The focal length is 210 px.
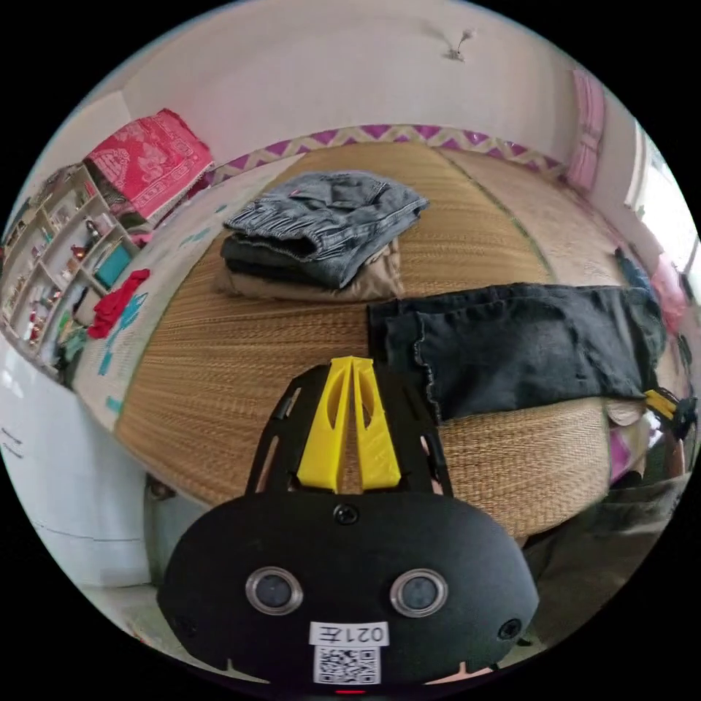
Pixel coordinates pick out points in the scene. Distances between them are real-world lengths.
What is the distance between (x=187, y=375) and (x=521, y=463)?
2.769 ft

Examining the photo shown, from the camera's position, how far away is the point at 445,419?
34.4 centimetres

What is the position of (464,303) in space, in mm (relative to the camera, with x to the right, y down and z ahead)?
(267, -130, 443)

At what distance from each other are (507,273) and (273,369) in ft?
2.33

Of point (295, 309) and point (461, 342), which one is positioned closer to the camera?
point (461, 342)

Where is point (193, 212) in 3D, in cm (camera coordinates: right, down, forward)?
(-173.0, -157.8, 148.2)

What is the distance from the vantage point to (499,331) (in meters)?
0.40

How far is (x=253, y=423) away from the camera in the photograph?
1.301 feet

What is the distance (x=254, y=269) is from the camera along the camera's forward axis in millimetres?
477

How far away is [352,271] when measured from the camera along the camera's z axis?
0.43 metres

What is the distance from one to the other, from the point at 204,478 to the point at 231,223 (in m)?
0.60

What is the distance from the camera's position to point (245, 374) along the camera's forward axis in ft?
1.51

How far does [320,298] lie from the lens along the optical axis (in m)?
0.48

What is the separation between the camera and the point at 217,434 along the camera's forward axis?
0.39m

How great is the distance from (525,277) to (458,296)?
0.951 feet

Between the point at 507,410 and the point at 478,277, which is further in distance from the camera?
the point at 478,277

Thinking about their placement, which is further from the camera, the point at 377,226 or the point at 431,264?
the point at 431,264

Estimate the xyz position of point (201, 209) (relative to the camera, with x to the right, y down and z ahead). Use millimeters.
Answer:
(-1545, -1499, 1414)

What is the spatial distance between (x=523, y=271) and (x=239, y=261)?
852 mm

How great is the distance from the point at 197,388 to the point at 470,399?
65.0cm

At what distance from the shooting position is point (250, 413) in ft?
1.34
